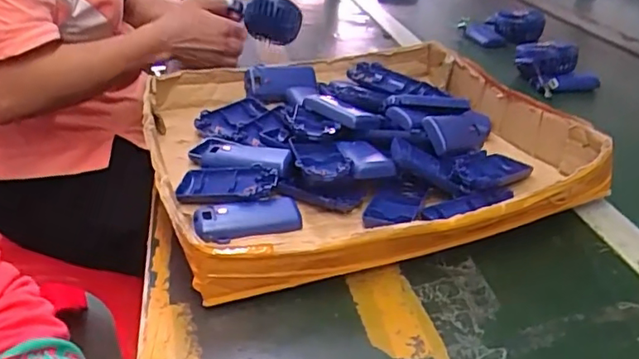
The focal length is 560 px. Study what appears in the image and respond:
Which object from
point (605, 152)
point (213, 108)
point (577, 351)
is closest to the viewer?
point (577, 351)

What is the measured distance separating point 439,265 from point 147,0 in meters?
0.695

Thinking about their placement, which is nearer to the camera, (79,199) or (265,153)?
(265,153)

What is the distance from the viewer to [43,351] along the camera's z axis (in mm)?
276

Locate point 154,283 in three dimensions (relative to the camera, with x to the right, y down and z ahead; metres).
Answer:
(-0.131, 0.082, 0.447)

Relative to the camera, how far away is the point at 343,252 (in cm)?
42.4

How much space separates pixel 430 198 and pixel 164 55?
1.380 ft

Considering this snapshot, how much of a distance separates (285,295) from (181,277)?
8.4 centimetres

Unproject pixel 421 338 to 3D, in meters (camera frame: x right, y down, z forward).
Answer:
(0.072, 0.113, 0.398)

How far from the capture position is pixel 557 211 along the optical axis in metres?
0.499

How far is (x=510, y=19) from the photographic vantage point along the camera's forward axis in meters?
0.924

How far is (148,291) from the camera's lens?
1.430 ft

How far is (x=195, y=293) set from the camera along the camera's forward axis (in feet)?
1.403

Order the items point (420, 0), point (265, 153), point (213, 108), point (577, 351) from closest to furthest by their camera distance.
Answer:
point (577, 351) < point (265, 153) < point (213, 108) < point (420, 0)

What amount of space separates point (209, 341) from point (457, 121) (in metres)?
0.329

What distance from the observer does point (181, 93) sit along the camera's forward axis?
66.5cm

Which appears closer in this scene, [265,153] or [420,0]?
[265,153]

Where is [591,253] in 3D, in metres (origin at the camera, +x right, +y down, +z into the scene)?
(0.230, 0.063, 0.477)

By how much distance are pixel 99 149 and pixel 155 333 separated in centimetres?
43.9

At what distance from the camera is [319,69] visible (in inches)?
28.68

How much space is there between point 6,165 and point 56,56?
0.584ft

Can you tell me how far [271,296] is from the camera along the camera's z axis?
0.432 metres

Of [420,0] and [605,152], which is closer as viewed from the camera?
[605,152]
